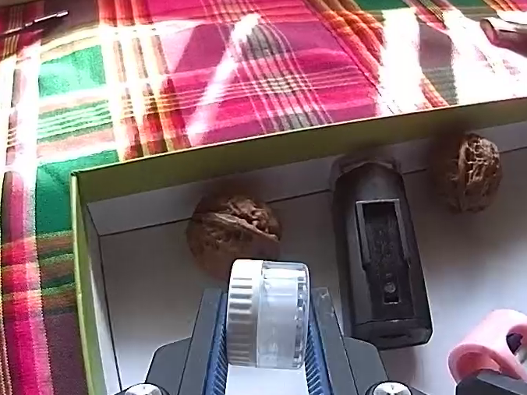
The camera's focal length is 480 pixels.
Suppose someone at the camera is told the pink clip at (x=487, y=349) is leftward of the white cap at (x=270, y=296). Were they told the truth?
No.
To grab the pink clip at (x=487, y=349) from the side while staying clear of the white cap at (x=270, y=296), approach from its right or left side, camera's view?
Right.
